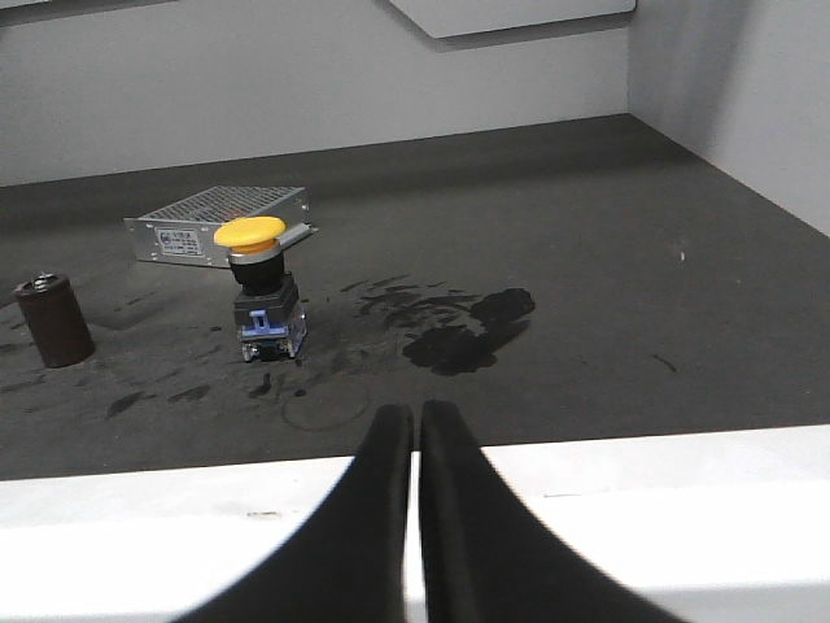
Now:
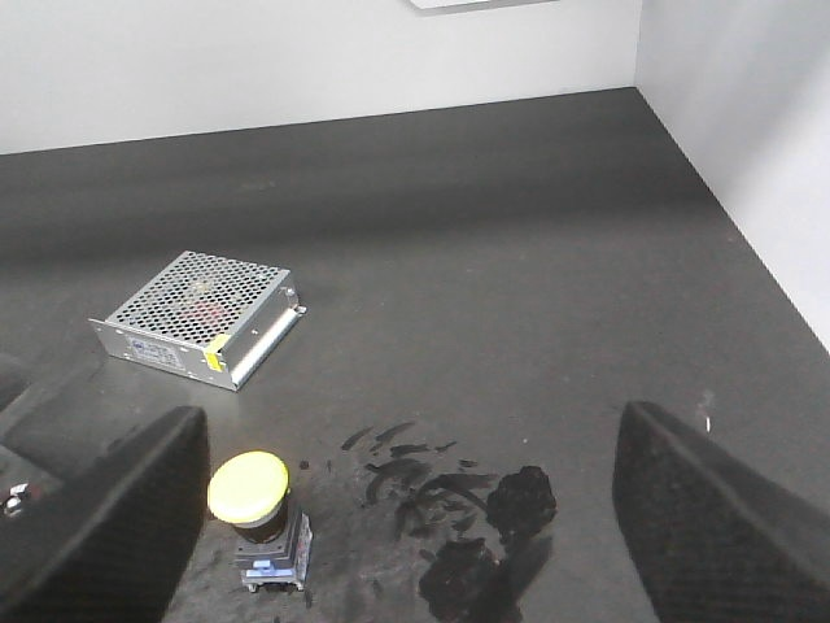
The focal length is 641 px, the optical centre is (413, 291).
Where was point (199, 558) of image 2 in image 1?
[200, 349]
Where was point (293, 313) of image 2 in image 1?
[306, 227]
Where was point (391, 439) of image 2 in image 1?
[386, 284]
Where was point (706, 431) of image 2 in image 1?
[680, 259]
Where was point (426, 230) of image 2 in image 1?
[432, 188]
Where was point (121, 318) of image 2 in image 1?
[152, 216]
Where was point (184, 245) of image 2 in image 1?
hidden
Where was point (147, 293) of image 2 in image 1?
[177, 205]
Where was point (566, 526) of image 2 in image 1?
[543, 314]
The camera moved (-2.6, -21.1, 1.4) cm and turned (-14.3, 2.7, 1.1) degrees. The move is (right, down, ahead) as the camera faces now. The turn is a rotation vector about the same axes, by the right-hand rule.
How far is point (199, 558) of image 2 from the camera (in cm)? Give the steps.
Match in image 1: (200, 349)
Lens distortion: small
Without the rotation = (200, 349) rotated by (14.3, -2.7, -1.1) degrees = (164, 192)
Shift in y = 192 - 558 = -366 px
Pixels from centre = 192 - 291 = -99 px
Depth = (focal length × move down - pixels from centre × move ahead) / shift = (641 × (-21.1) - (-99) × 1.4) / (-366) = (-13525.1 - (-138.6)) / (-366) = -13386.5 / (-366) = 36.6 cm
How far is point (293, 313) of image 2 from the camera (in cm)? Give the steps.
Match in image 1: (306, 227)
Lens distortion: small
Without the rotation = (306, 227) rotated by (14.3, -2.7, -1.1) degrees = (264, 59)
Shift in y = 59 - 313 = -254 px
Pixels from centre = 59 - 291 = -232 px
Depth = (focal length × move down - pixels from centre × move ahead) / shift = (641 × (-21.1) - (-232) × 1.4) / (-254) = (-13525.1 - (-324.8)) / (-254) = -13200.3 / (-254) = 52.0 cm
